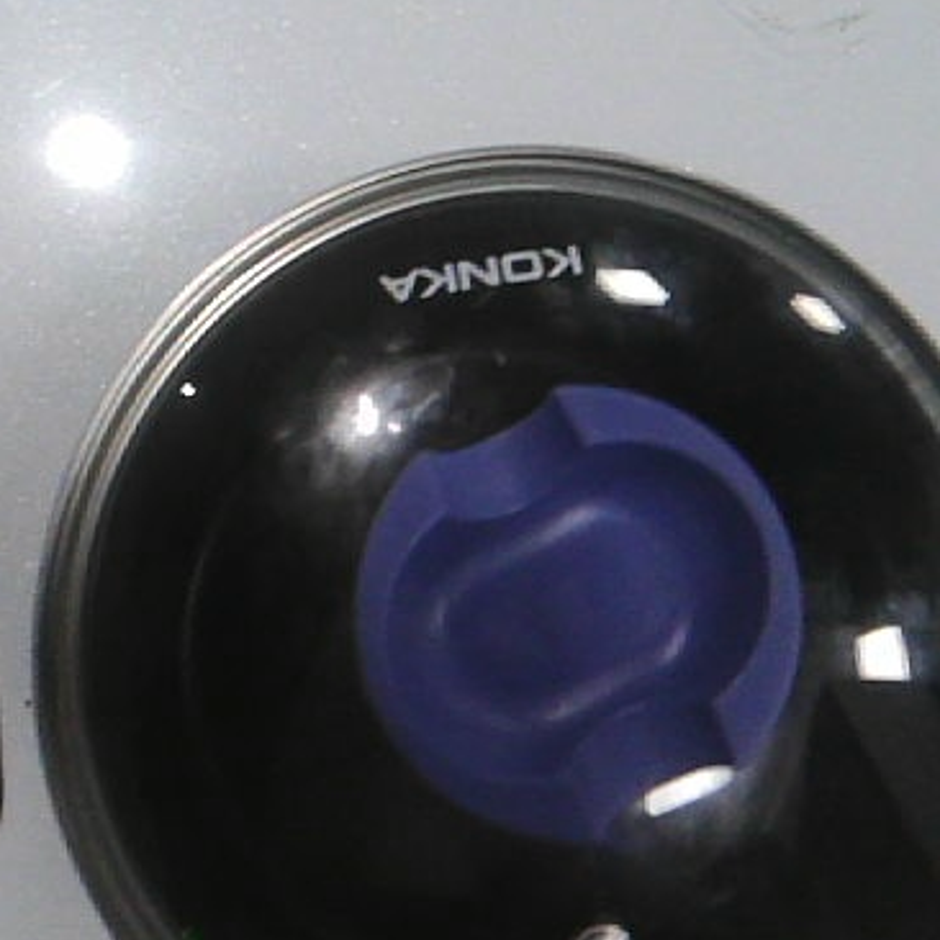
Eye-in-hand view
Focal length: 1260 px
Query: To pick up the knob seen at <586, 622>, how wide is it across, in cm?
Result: roughly 6.1 centimeters
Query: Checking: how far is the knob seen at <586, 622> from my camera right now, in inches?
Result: roughly 6.8 inches
